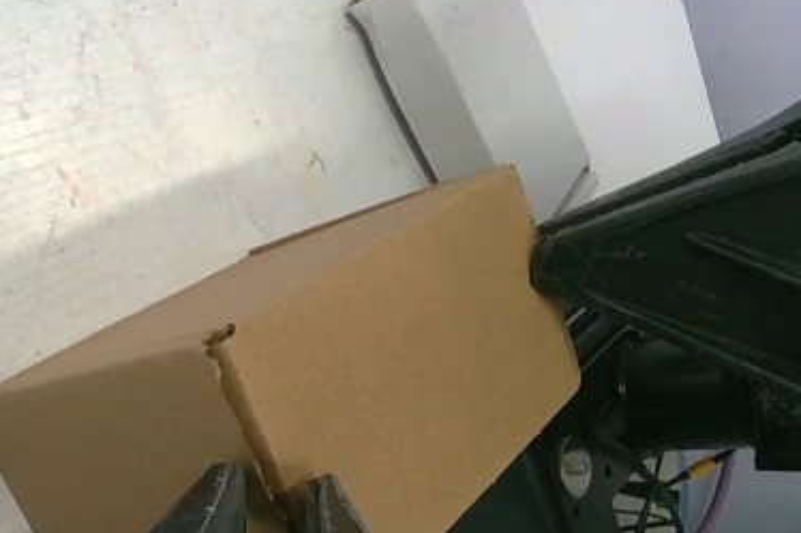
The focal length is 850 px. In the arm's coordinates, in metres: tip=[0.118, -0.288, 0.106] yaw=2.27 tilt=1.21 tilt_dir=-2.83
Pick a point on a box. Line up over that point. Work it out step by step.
Box: pixel (382, 349)
Going straight down, the gripper lands at: (114, 495)
Gap right in the image ≈ 0.022 m
Gap up in the image ≈ 0.027 m
Image right, in the arm's axes = (cos(yaw), sin(yaw)) = (cos(2.27), sin(2.27)) = (-0.644, 0.765)
Image up, in the arm's axes = (-sin(yaw), cos(yaw)) = (-0.765, -0.644)
Move = gap right * image right + gap up * image up = 0.022 * (-0.644, 0.765) + 0.027 * (-0.765, -0.644) = (-0.035, -0.001) m
New position = tip + move = (0.118, -0.288) + (-0.035, -0.001) = (0.083, -0.289) m
Length of the move = sqrt((-0.035)^2 + (-0.001)^2) = 0.035 m
Lined up before the move (within 0.02 m)? 0.035 >= 0.02, so no
